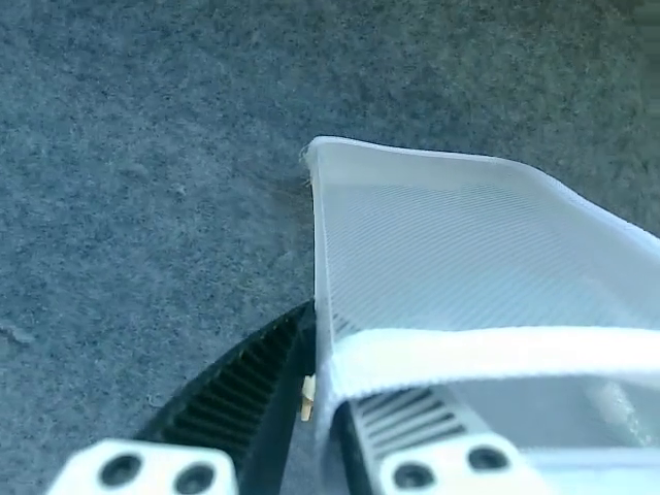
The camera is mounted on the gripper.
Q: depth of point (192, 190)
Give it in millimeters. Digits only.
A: 304
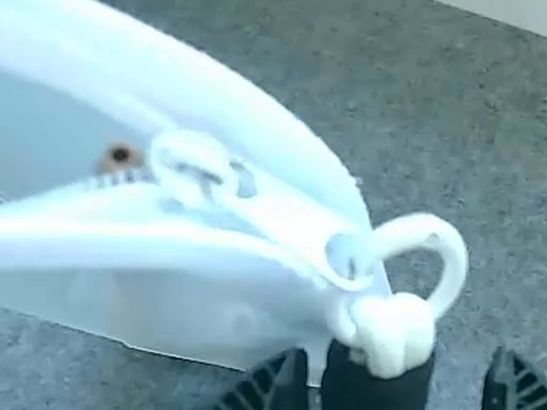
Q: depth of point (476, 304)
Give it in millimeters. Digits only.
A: 282
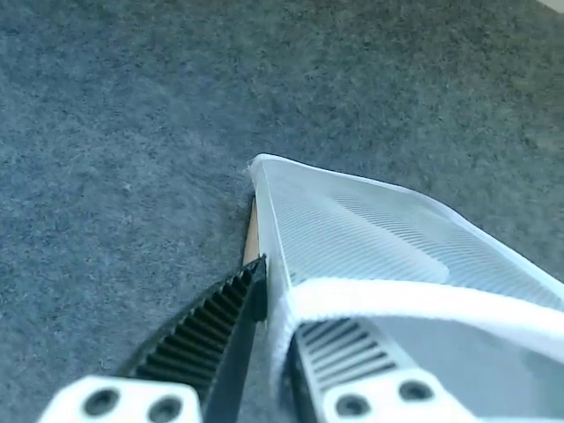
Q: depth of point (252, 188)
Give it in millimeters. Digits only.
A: 326
